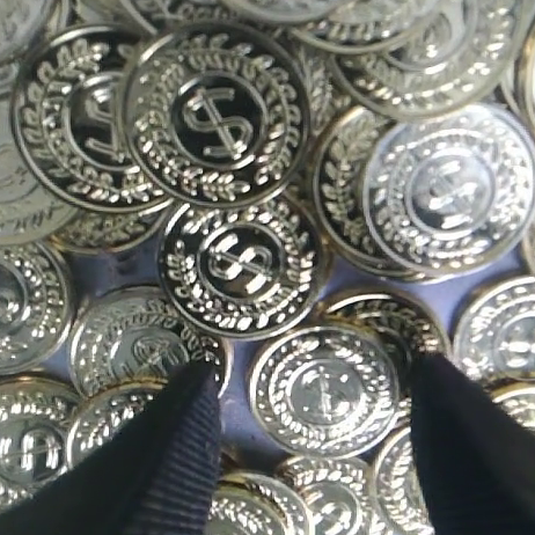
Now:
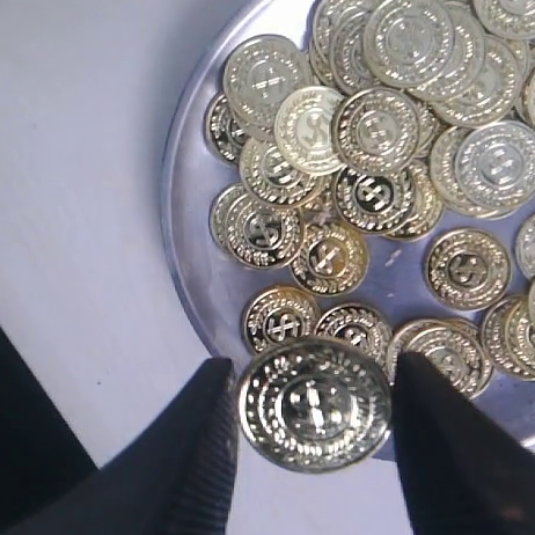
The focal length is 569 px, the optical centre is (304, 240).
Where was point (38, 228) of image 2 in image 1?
out of view
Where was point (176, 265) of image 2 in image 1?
out of view
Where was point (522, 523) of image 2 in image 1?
on the gripper
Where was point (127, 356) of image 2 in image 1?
out of view
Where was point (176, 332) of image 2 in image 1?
out of view
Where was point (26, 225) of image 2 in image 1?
out of view
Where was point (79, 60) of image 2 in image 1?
out of view
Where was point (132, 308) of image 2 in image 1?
out of view
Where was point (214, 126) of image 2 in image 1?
out of view
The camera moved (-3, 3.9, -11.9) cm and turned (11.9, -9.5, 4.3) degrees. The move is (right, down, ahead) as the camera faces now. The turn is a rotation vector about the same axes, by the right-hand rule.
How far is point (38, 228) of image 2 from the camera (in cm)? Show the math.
Same point in image 1: out of view, so can't triangulate
Estimated depth ≈ 25.1 cm
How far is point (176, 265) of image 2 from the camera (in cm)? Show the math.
Same point in image 1: out of view, so can't triangulate
Estimated depth ≈ 23.8 cm
